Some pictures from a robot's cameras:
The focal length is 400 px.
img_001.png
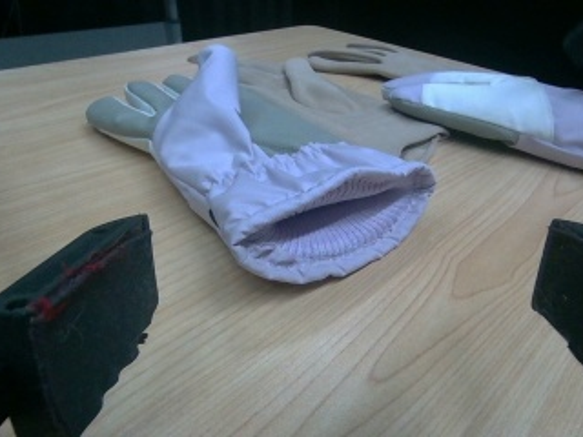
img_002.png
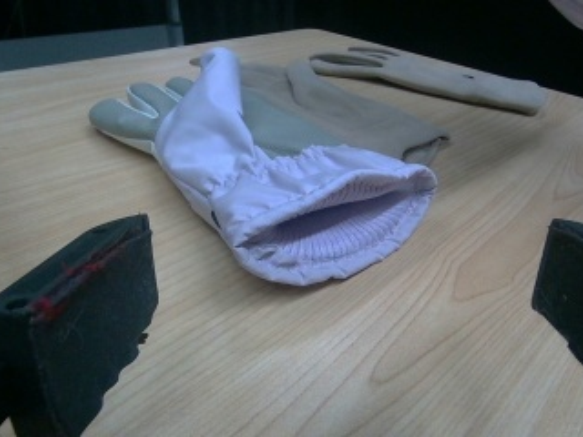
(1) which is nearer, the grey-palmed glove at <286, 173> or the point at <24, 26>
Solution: the grey-palmed glove at <286, 173>
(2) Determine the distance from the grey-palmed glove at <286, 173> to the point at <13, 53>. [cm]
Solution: ~161.8 cm
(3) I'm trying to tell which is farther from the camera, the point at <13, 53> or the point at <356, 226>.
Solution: the point at <13, 53>
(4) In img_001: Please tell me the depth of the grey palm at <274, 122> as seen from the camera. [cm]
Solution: ~27.4 cm
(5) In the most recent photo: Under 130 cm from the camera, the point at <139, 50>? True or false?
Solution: false
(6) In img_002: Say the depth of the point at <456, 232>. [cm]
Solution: ~21.3 cm
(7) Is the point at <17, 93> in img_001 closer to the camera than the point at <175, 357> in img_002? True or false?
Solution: false
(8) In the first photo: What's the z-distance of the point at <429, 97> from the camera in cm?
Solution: ~29.3 cm
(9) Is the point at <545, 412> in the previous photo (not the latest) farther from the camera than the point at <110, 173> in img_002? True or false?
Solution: false
